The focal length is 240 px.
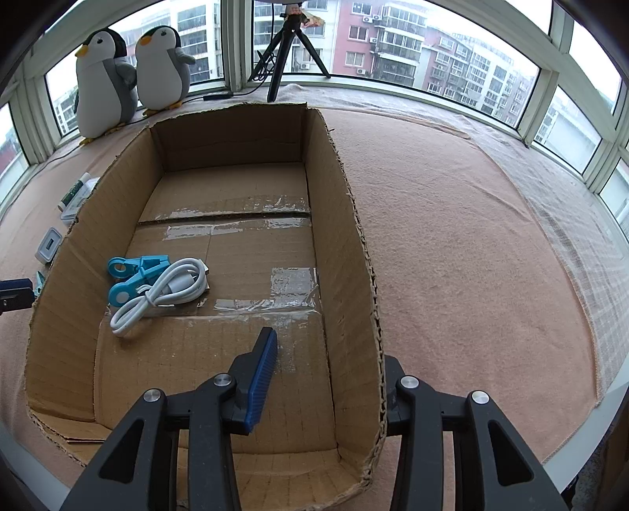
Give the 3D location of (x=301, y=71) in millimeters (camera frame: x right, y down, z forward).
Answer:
(-34, -487, 439)

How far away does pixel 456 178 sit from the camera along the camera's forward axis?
25.4 cm

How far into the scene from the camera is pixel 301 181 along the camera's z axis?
20.7cm

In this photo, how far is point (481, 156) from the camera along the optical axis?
318mm

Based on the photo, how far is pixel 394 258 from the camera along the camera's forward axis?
0.17 metres

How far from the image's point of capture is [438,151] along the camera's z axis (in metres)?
0.29

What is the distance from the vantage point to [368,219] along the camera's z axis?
194mm

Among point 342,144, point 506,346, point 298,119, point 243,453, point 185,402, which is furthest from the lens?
point 342,144

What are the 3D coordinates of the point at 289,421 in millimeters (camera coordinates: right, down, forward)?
(-13, 77, 107)

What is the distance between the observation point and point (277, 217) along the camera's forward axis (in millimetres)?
184

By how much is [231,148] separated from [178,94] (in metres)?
0.36

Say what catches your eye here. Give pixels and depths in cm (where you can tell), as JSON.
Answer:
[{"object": "cardboard box", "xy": [355, 235], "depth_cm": 10.2}, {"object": "pink cloth-covered table", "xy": [471, 244], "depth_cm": 19.1}, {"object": "tripod", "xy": [286, 51]}, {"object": "blue clip", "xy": [149, 268], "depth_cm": 13.7}, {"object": "white cable", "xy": [165, 289]}]

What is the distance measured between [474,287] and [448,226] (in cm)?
6.6

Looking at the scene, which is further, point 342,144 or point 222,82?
point 222,82

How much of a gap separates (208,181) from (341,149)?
0.15 meters

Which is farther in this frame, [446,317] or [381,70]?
[381,70]

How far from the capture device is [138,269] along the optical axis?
132mm

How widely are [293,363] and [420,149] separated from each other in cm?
31.5
